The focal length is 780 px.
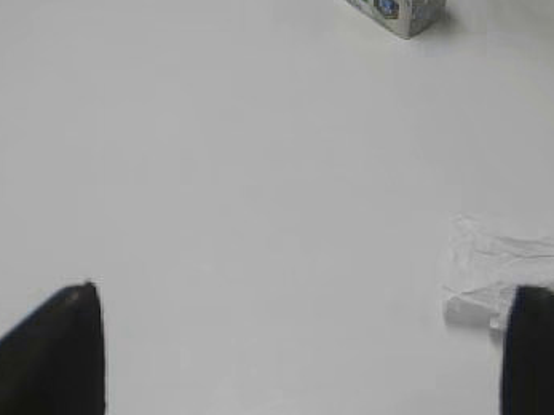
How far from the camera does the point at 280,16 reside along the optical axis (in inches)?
21.13

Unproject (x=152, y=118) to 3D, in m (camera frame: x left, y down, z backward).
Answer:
(0.077, -0.055, -0.482)

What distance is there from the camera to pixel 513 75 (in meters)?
0.492

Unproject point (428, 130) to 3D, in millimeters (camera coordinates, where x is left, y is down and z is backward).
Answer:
(-91, -46, -467)

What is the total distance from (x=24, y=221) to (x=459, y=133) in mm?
255

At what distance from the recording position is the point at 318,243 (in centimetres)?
42.2

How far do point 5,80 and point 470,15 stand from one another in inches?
12.37

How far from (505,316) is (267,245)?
0.414 feet

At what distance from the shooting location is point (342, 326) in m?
0.391

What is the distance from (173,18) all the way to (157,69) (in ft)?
0.172

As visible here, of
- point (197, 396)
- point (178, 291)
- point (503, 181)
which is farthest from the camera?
point (503, 181)

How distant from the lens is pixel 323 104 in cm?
48.4

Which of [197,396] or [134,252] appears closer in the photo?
[197,396]

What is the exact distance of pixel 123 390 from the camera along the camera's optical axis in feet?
1.237

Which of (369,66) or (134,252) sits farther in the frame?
(369,66)

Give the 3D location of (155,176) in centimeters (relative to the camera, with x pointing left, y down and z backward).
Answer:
(7.0, -1.8, -45.4)

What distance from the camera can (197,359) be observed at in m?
0.384

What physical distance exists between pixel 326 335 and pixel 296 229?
65 millimetres

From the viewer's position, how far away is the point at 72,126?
482 millimetres

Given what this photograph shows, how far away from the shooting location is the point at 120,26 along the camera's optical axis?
538 mm

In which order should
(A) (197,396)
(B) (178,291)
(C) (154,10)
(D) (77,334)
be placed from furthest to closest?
(C) (154,10) > (B) (178,291) > (A) (197,396) > (D) (77,334)

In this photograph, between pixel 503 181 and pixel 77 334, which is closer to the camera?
pixel 77 334

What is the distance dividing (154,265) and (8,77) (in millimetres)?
185
